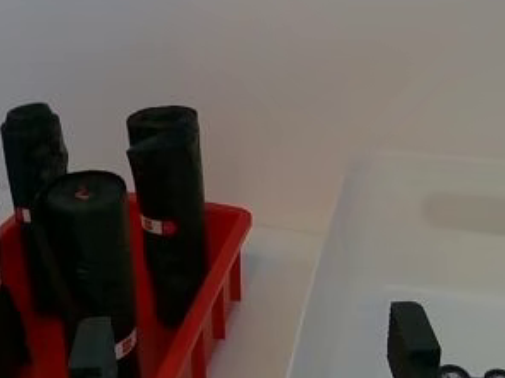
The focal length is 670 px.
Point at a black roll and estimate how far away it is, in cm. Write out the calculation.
Position in the image: (164, 137)
Edge pixels: (142, 218), (203, 213)
Span in pixels = sqrt((203 - 142)^2 + (218 - 213)^2) = 61 px
Actual span: about 4.1 cm
Distance from the camera = focal length * actual span / span in pixels = 670 * 4.1 / 61 = 45.0 cm
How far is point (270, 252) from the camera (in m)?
0.583
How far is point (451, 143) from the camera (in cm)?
54.1
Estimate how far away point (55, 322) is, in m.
0.493
